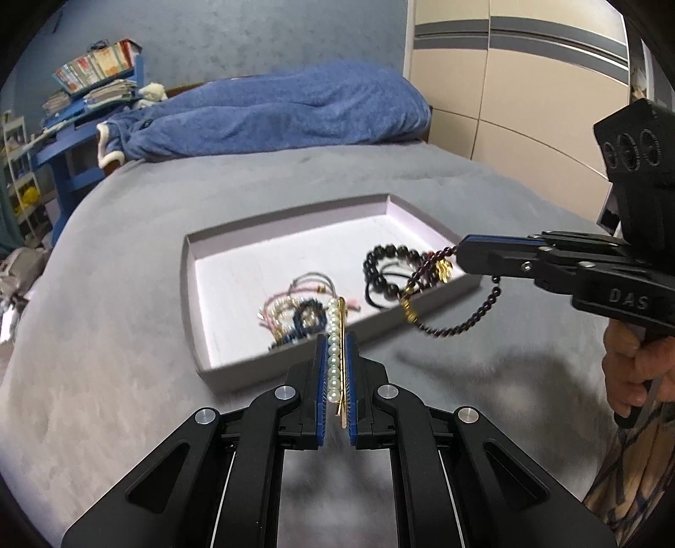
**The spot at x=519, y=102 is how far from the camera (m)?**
0.878 metres

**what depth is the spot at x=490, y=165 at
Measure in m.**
1.254 metres

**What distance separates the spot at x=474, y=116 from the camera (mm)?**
1211 millimetres

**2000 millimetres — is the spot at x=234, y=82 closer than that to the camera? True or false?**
true

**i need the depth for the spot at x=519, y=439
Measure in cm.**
12.9 centimetres

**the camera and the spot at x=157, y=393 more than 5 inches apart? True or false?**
true

